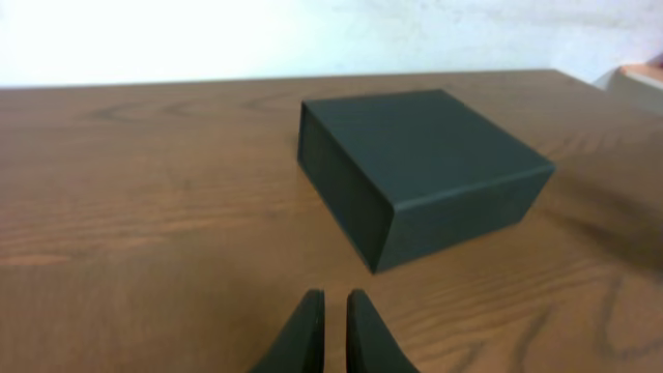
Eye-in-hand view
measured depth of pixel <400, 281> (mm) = 298
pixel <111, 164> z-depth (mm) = 371
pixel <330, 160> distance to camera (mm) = 330
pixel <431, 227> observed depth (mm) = 292
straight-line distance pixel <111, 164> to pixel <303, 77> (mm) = 398
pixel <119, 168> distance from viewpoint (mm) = 366
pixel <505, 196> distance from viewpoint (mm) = 319
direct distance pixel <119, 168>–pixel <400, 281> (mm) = 319
